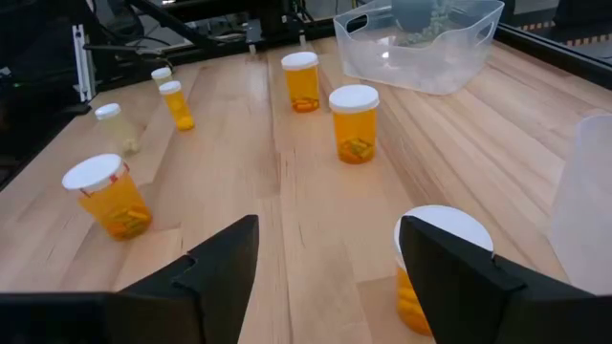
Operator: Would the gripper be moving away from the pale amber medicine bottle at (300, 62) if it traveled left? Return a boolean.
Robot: false
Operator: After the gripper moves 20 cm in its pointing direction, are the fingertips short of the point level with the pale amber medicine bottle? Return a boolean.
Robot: true
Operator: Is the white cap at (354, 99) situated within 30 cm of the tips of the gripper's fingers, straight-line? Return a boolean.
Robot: true
